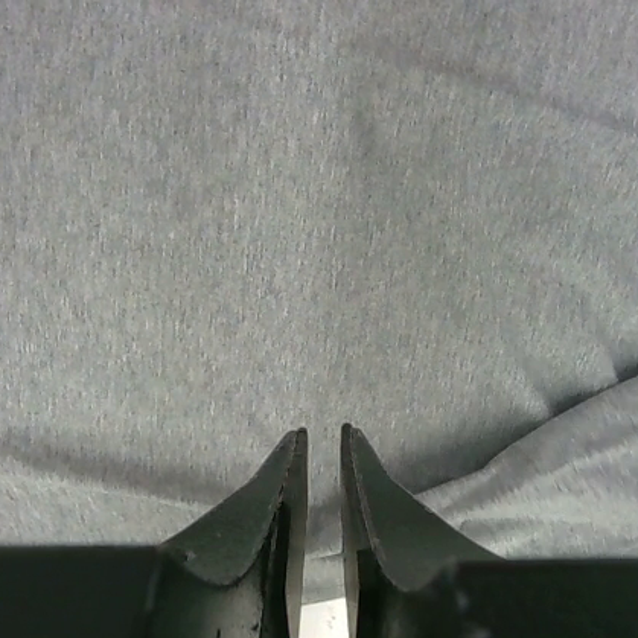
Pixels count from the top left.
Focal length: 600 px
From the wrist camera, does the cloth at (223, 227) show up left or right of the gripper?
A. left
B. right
A. left
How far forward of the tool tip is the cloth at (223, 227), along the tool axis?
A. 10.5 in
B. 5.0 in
B. 5.0 in
